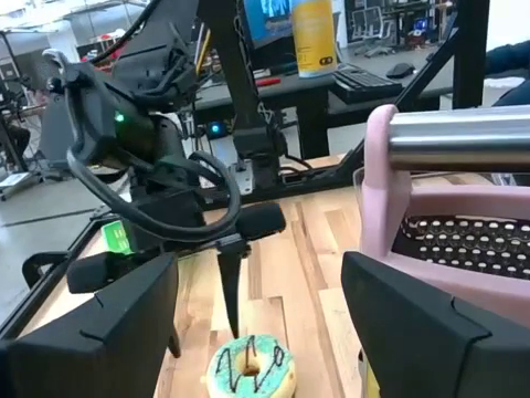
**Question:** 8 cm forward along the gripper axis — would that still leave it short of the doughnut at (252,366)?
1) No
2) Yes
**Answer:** 2

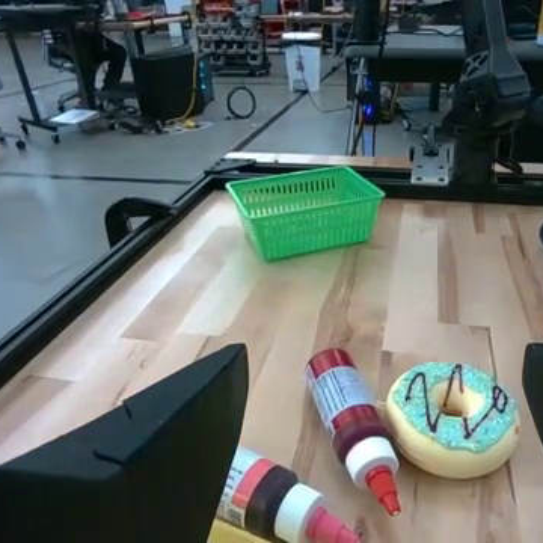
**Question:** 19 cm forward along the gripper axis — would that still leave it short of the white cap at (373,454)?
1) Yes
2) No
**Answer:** 2

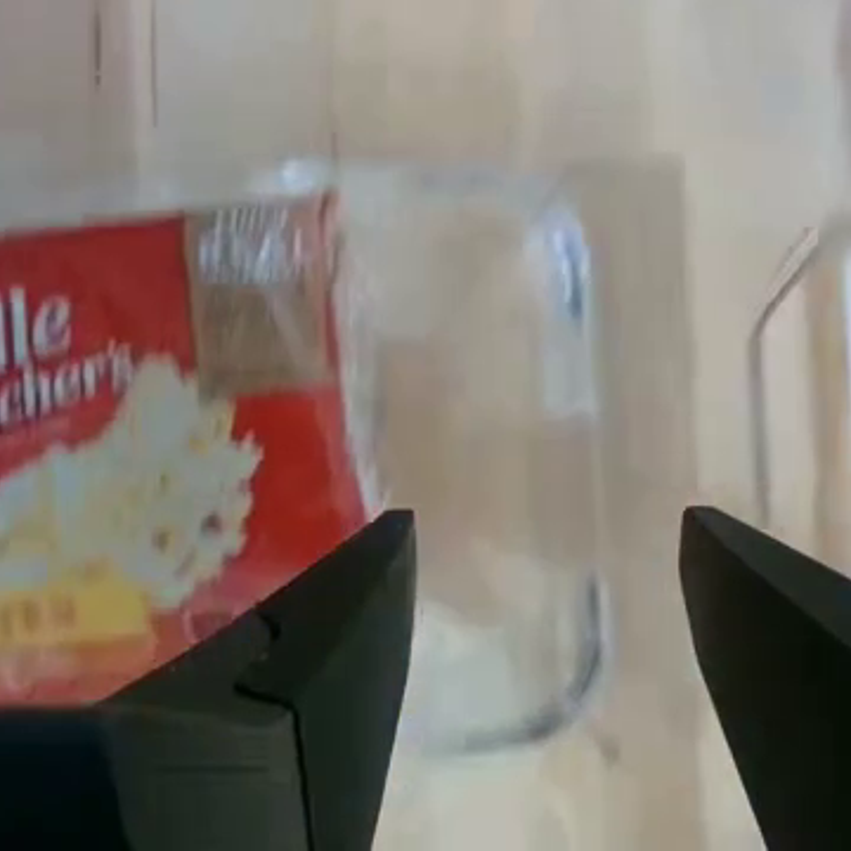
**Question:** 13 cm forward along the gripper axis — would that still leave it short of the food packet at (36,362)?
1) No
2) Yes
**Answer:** 1

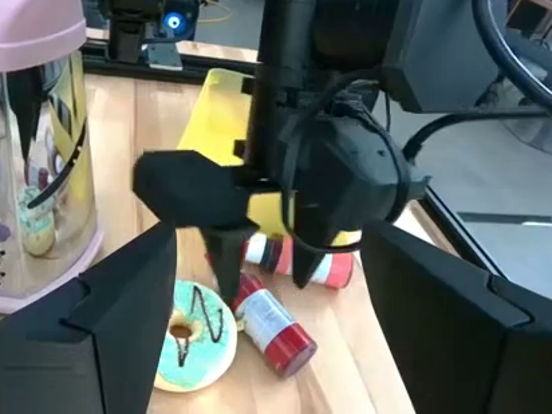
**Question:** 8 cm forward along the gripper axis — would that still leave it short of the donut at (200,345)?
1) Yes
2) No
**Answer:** 1

